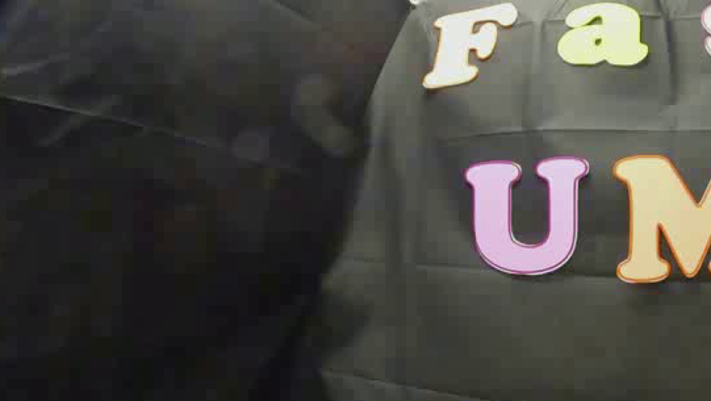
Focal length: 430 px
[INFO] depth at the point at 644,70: 71.1 cm
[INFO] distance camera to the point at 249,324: 74.7 cm
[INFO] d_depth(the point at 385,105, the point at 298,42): 22.9 cm
